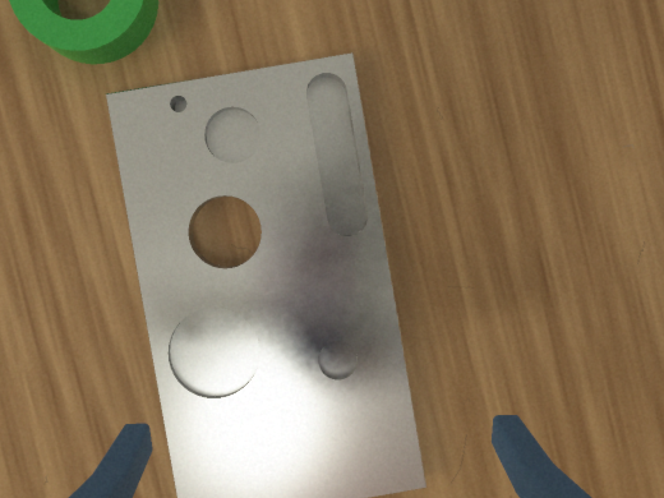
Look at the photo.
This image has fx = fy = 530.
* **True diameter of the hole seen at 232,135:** 1 inch
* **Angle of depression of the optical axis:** 86°
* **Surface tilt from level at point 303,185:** 0°
